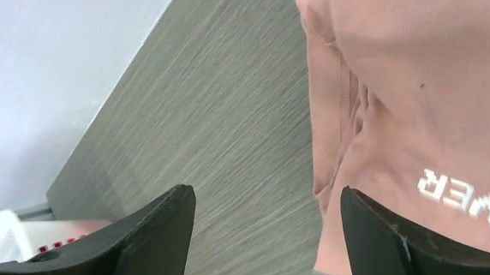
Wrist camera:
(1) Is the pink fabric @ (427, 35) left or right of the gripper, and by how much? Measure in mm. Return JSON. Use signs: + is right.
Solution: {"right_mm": 70}
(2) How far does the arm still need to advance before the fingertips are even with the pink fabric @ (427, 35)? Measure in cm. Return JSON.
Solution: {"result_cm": 5.0}
